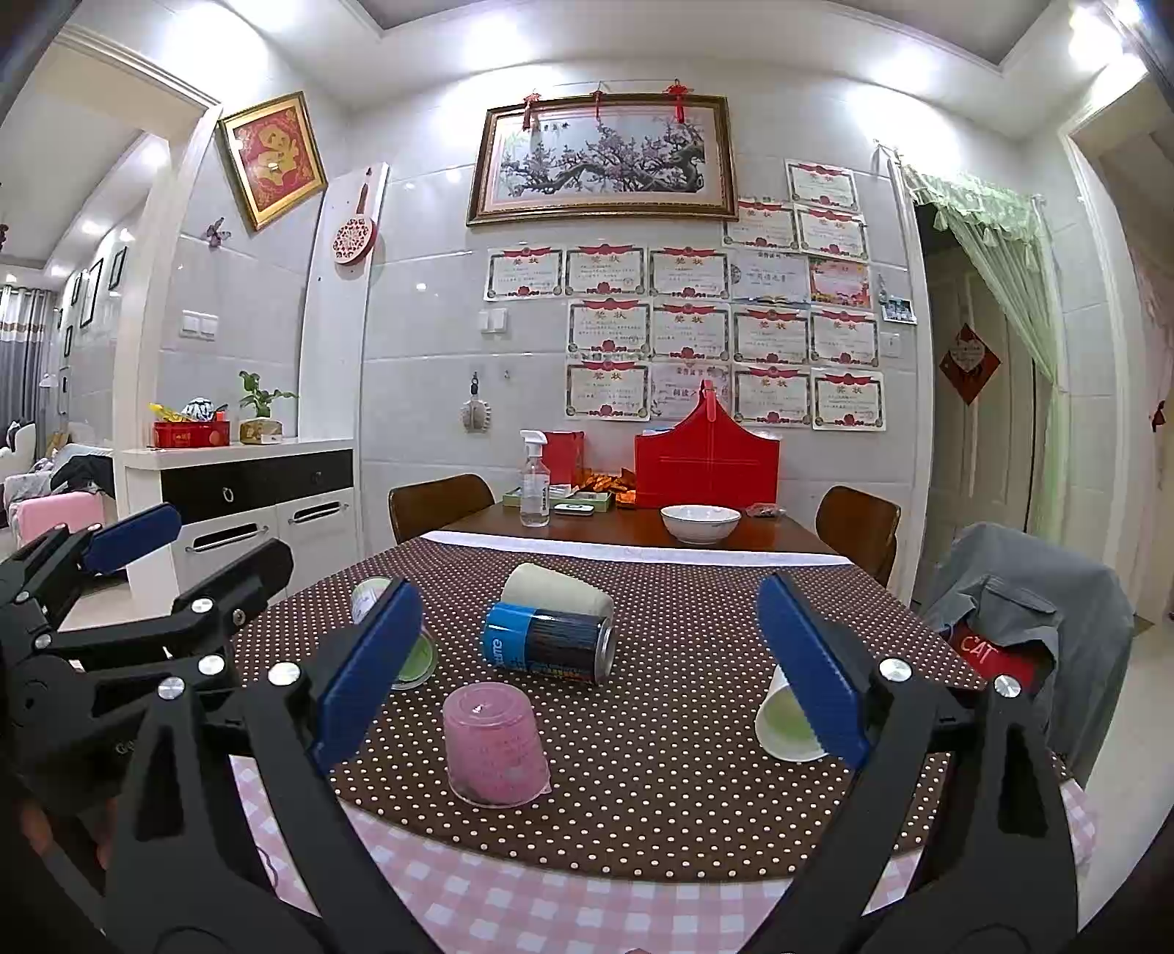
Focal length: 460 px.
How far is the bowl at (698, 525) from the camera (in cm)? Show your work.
Real size ≈ 14.4 cm
Edges: (664, 523), (734, 527)
Apparent size = √((734 − 664)² + (527 − 523)²) = 70 px
Depth = focal length × real size / apparent size = 460 × 14.4 / 70 = 94.6 cm
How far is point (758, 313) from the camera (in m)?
1.390
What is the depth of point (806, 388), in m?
1.380
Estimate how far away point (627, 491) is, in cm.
136.9
